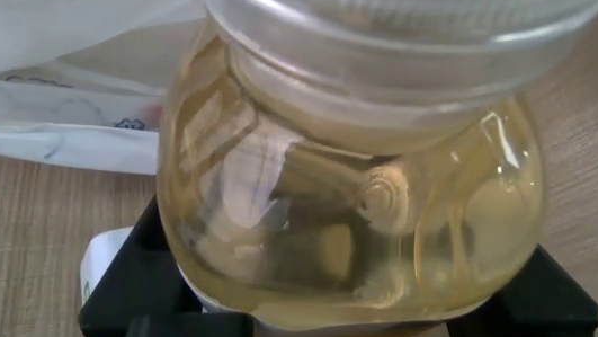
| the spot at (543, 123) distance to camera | 31.5 cm |
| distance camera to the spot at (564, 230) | 30.3 cm |
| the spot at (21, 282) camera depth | 17.6 cm |
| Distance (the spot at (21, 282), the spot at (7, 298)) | 0.9 cm |
